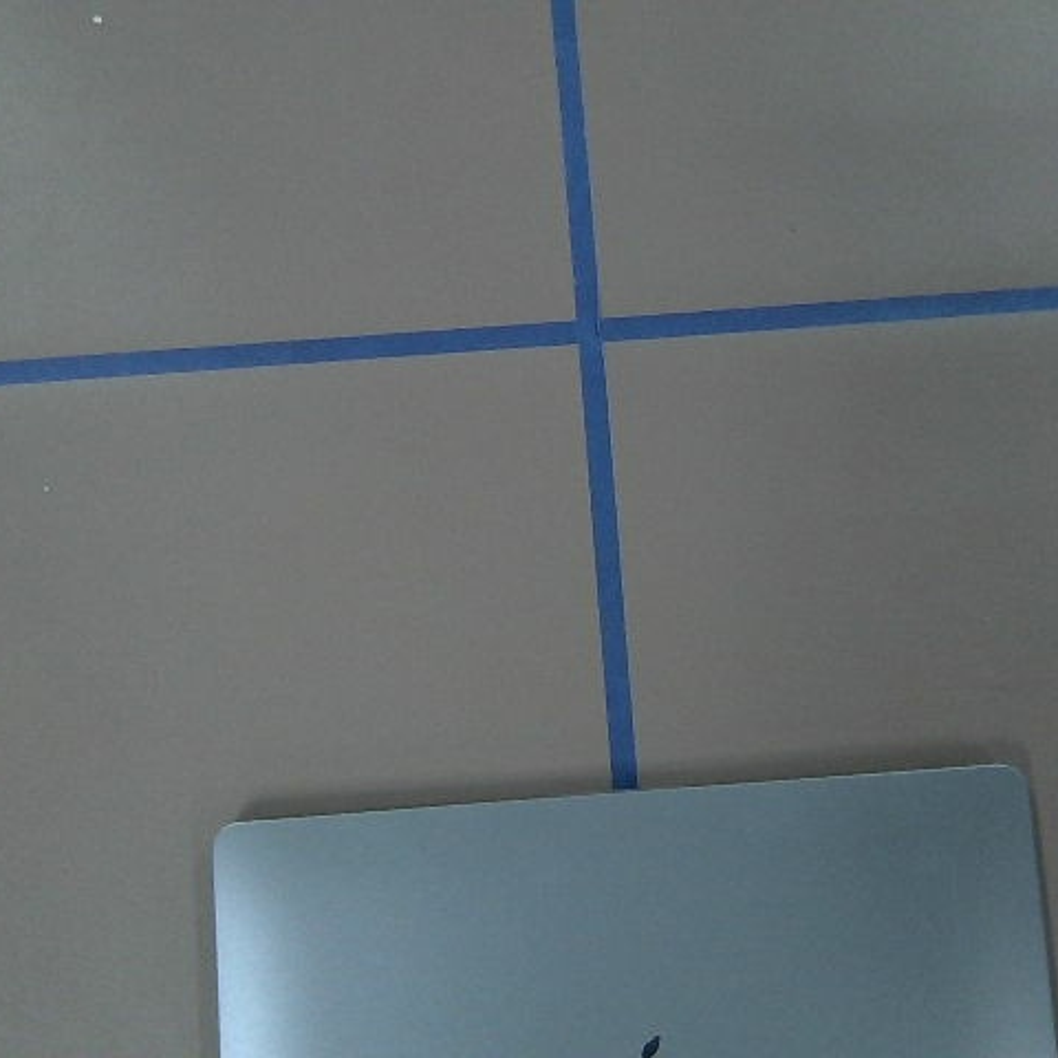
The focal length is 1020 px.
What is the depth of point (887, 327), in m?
0.413
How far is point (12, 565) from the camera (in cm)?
40.9
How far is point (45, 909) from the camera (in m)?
0.394
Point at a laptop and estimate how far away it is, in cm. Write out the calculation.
Pixel: (856, 915)
Endpoints: (217, 912), (1043, 912)
Apparent span = 1043 - 217 = 826 px
Actual span ≈ 30.8 cm
Depth = focal length × actual span / apparent span = 1020 × 30.8 / 826 = 38.0 cm
